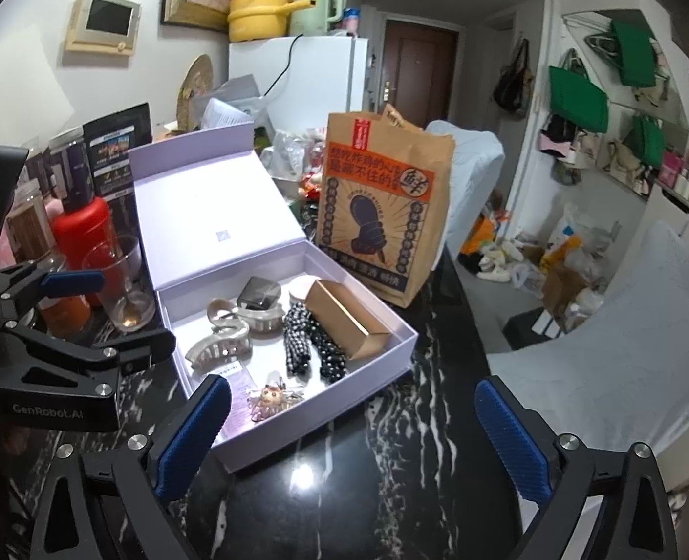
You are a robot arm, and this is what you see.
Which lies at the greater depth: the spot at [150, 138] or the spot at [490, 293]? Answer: the spot at [490, 293]
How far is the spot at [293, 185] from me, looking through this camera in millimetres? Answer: 489mm
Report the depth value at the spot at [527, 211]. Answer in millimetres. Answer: 1769mm
